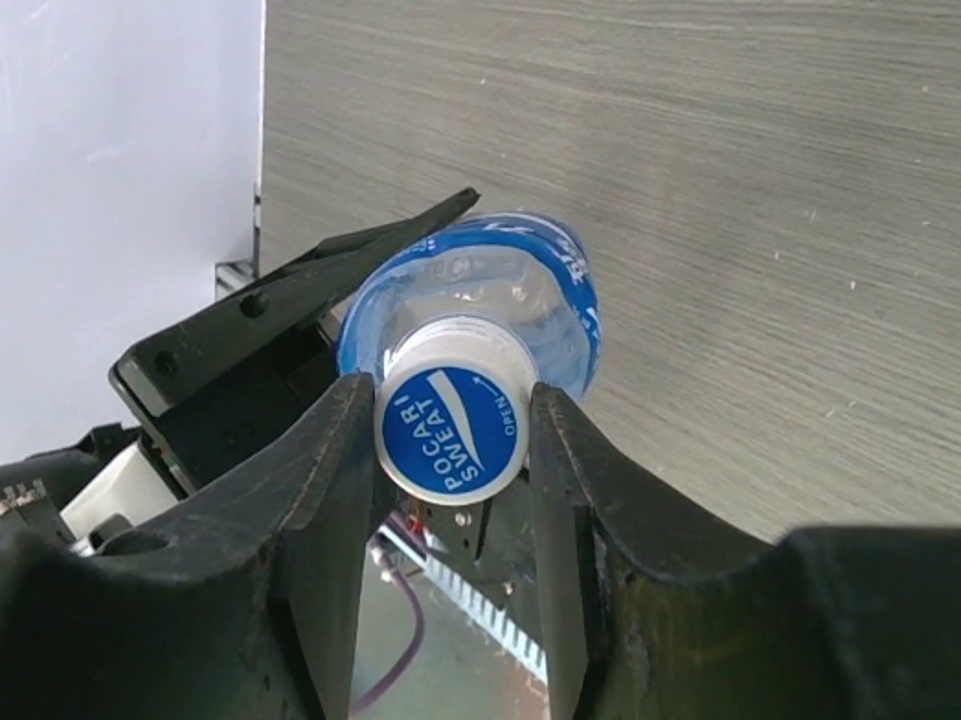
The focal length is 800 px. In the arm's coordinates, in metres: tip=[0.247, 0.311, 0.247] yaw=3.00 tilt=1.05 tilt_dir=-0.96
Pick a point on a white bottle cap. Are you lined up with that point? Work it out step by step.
White bottle cap: at (454, 392)
Where the gripper would land if lowered vertically: (451, 400)
Error right in the image ≈ 0.007 m
Error up in the image ≈ 0.004 m
Image right, in the arm's axes = (cos(yaw), sin(yaw)) = (cos(3.00), sin(3.00)) = (-0.990, 0.141)
Image up, in the arm's axes = (-sin(yaw), cos(yaw)) = (-0.141, -0.990)
Move = error right · image right + error up · image up = 0.007 · (-0.990, 0.141) + 0.004 · (-0.141, -0.990) = (-0.007, -0.003) m
New position = tip + move = (0.247, 0.311) + (-0.007, -0.003) = (0.240, 0.308) m
Length of the move = √((-0.007)² + (-0.003)²) = 0.008 m
Lined up (within 0.02 m)? 0.008 < 0.02, so yes
